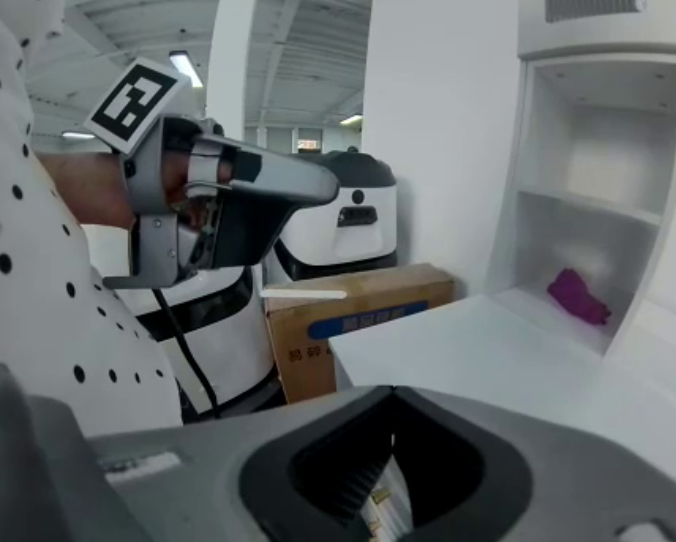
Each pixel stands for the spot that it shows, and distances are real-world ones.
From the spot at (458, 319) to the spot at (190, 193) it is 42.2 centimetres.
From the spot at (572, 315) to the spot at (278, 78) it is 468.3 centimetres.
From the spot at (390, 87) to the spot at (431, 250) it is 95.4 centimetres.
